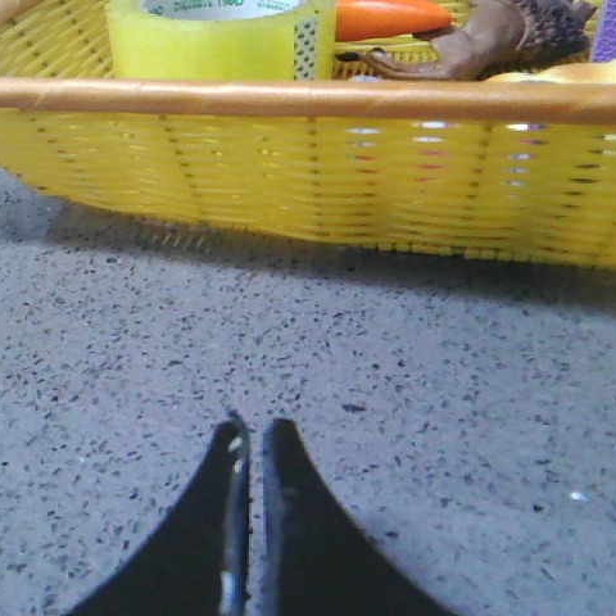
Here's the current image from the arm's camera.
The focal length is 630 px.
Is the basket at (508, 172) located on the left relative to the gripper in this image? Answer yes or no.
No
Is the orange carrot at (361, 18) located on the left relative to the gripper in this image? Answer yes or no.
No
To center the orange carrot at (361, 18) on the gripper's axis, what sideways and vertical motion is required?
6.2 cm right, then 9.0 cm up.
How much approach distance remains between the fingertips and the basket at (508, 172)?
Roughly 7.3 cm.
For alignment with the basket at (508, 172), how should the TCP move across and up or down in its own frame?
7.1 cm right, then 4.2 cm up.
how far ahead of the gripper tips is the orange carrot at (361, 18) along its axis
Roughly 26.0 cm.
